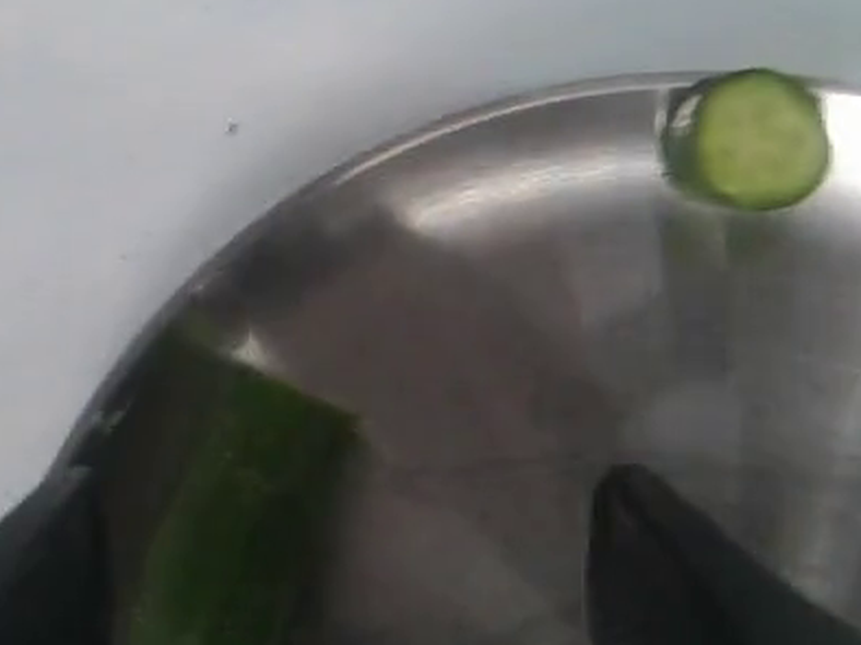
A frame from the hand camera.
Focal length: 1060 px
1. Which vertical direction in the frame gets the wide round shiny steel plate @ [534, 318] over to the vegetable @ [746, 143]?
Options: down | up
up
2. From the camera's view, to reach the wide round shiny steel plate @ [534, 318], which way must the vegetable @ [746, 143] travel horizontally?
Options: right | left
left
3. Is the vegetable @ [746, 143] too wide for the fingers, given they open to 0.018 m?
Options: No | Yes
Yes
